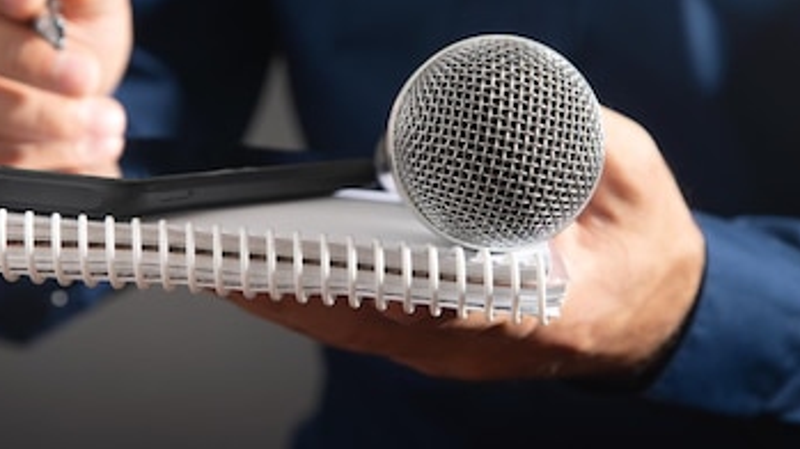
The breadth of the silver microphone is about 2.0 inches.
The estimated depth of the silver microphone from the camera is 20.8 inches.
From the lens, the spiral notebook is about 20.4 inches away.
